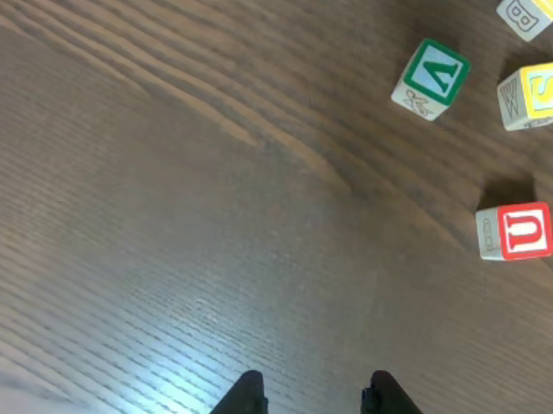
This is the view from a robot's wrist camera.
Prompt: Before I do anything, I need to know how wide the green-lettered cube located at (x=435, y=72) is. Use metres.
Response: 0.031 metres

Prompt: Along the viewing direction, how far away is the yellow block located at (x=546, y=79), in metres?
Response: 0.266 metres

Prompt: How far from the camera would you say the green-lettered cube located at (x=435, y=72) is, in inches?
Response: 10.3 inches

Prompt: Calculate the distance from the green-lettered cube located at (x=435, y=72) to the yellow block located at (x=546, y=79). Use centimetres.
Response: 6.4 centimetres

